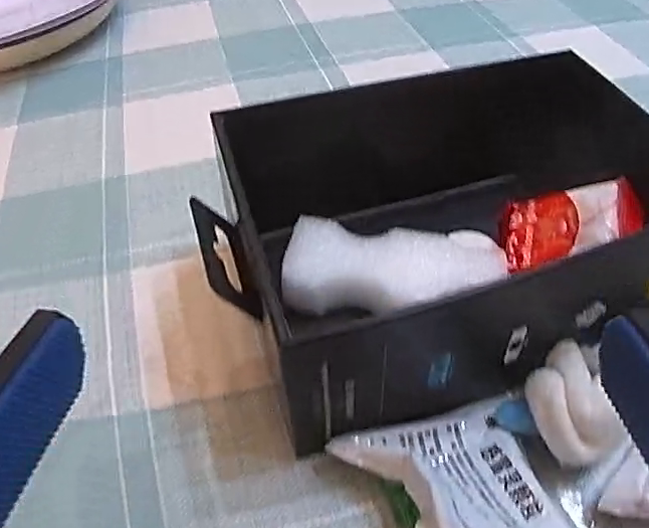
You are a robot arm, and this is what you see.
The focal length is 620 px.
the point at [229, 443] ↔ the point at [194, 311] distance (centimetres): 6.7
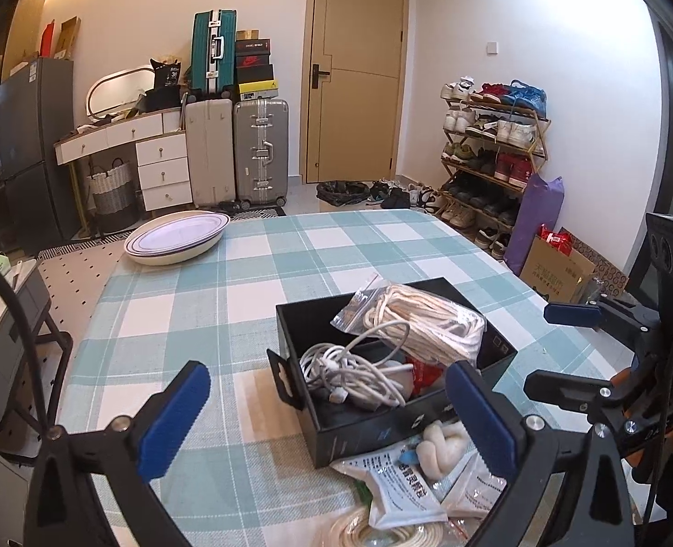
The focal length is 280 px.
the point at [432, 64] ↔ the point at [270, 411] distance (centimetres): 253.9
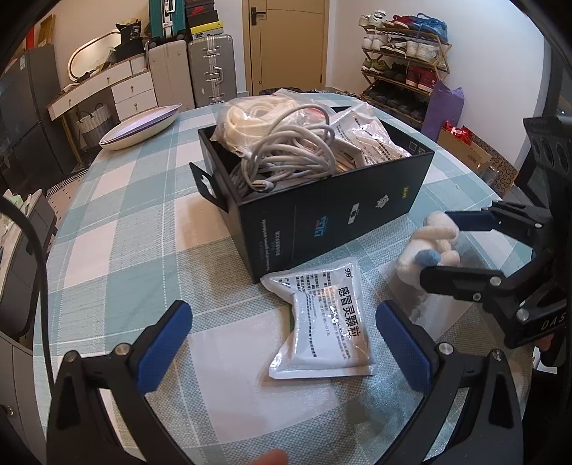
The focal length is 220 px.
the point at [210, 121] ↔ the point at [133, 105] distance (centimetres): 152.0
